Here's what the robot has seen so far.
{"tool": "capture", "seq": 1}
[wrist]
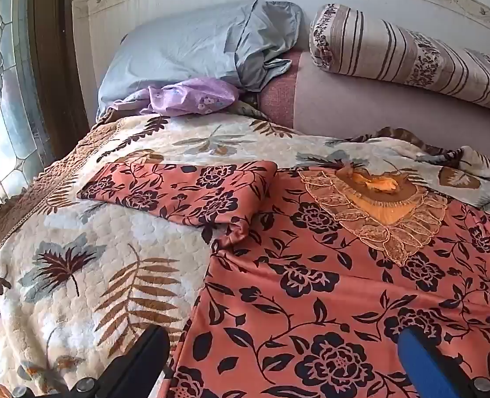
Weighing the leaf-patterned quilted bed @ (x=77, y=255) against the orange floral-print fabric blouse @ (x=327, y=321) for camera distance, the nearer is the orange floral-print fabric blouse.
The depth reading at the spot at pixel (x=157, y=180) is 0.47 metres.
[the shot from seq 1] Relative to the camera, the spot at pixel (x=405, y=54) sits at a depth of 0.46 metres.
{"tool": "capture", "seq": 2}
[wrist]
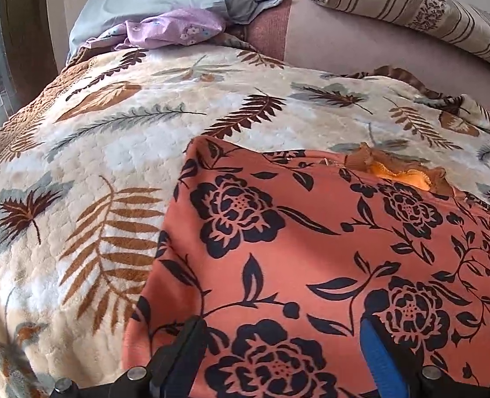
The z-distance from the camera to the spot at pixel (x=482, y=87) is 0.49 metres.
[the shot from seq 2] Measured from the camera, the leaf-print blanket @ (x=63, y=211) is 0.24 metres away.
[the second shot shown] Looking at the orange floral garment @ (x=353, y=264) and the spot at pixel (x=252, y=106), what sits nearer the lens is the orange floral garment @ (x=353, y=264).
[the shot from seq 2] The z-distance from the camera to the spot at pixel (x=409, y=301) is 0.15 metres.
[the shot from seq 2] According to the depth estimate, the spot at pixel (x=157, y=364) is 0.07 metres from the camera.
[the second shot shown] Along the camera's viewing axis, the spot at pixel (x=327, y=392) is 0.12 metres out.
